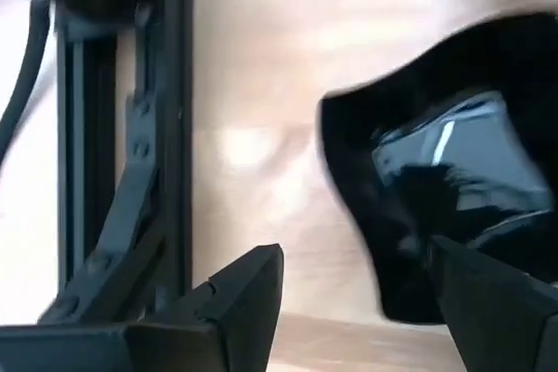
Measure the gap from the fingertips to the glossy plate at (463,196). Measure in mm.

Around 60 mm.

